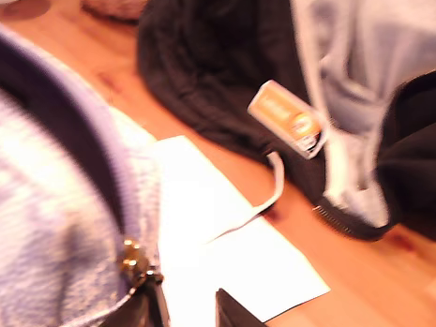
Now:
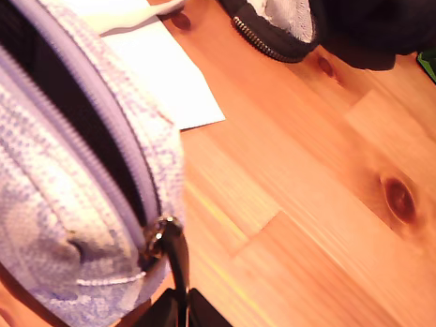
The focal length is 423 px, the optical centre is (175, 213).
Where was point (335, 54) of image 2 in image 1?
[414, 231]
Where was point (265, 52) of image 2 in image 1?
[346, 232]
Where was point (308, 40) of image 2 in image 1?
[384, 223]
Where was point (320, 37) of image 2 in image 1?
[394, 219]
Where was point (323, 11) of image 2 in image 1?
[395, 199]
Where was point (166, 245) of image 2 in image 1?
moved
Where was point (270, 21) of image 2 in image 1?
[346, 209]
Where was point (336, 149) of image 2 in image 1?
[419, 319]
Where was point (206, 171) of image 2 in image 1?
out of view
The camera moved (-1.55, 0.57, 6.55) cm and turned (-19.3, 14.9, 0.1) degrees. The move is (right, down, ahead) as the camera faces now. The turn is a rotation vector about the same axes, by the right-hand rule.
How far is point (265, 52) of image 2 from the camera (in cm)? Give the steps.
Same point in image 1: (346, 232)
Lens distortion: small
Without the rotation = (346, 232) rotated by (19.3, -14.9, -0.1) degrees = (231, 89)
Parallax in y = 89 − 52 = 37 px
Pixels from centre = 89 − 213 = -124 px
Depth = (focal length × move down − pixels from centre × move ahead) ÷ parallax = (423 × 0.57 − (-124) × 6.55) ÷ 37 = (241.11 − (-812.2)) ÷ 37 = 1053.31 ÷ 37 = 28.5 cm
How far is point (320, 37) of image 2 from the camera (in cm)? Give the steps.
Same point in image 1: (394, 219)
Lens distortion: small
Without the rotation = (394, 219) rotated by (19.3, -14.9, -0.1) degrees = (275, 77)
Parallax in x = 275 − 320 = -45 px
Pixels from centre = 275 − 175 = 100 px
Depth = (focal length × move right − pixels from centre × move ahead) ÷ parallax = (423 × (-1.55) − 100 × 6.55) ÷ (-45) = (-655.65 − 655) ÷ (-45) = -1310.65 ÷ (-45) = 29.1 cm
